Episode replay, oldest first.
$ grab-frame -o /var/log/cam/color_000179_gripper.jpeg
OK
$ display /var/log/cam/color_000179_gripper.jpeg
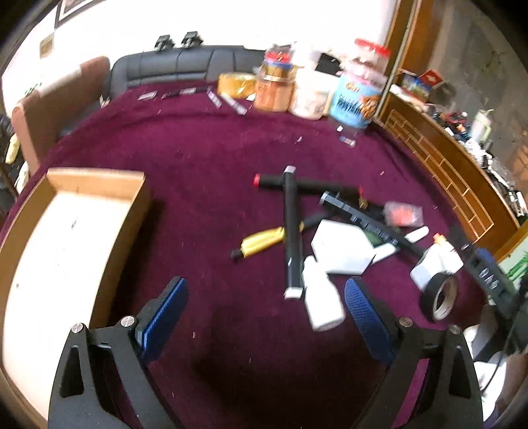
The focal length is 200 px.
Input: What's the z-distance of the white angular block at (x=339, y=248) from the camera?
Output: 17.2cm
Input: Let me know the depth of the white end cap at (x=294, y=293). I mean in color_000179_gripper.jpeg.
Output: 15.2cm
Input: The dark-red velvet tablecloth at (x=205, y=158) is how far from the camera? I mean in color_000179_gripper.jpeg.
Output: 26.2cm
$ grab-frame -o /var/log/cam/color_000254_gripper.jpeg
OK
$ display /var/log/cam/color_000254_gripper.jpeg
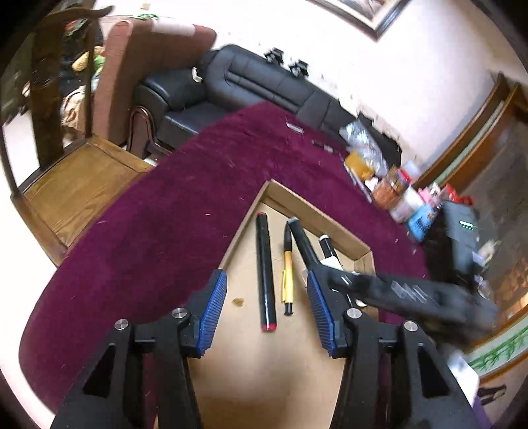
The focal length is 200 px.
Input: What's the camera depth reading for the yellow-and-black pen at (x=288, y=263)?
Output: 23.6cm
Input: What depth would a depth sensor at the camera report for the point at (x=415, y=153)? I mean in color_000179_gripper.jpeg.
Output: 82.9cm
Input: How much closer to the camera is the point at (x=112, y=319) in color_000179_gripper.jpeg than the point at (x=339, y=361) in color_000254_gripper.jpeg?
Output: 7.0cm
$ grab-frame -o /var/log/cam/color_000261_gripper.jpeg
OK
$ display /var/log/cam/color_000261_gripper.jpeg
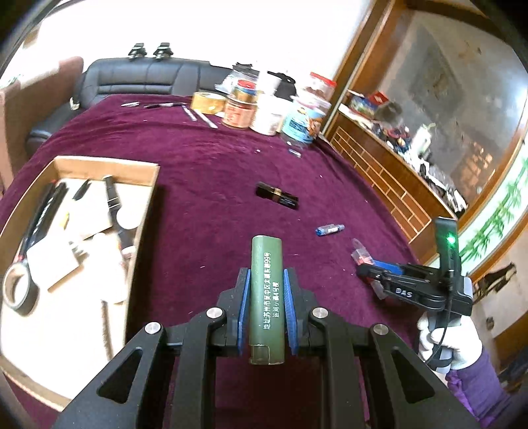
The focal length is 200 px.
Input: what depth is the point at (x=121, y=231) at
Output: 17.9cm
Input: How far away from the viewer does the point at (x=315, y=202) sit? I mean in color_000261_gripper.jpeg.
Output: 38.3cm
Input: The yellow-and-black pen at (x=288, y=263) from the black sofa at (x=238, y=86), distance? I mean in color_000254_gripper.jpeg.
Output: 141.1cm
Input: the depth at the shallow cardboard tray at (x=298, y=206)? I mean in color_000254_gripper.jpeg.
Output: 28.6cm
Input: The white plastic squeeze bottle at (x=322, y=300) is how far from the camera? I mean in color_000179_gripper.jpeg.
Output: 14.8cm
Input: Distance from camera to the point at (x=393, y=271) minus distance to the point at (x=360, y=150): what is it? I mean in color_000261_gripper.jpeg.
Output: -87.8cm
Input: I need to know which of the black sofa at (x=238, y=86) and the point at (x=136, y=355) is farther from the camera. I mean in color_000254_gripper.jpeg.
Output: the black sofa at (x=238, y=86)
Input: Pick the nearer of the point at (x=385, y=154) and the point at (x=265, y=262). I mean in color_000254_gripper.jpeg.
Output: the point at (x=265, y=262)
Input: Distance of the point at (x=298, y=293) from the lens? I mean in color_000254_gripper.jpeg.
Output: 22.5cm
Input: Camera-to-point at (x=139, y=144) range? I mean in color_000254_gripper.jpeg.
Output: 106.3cm
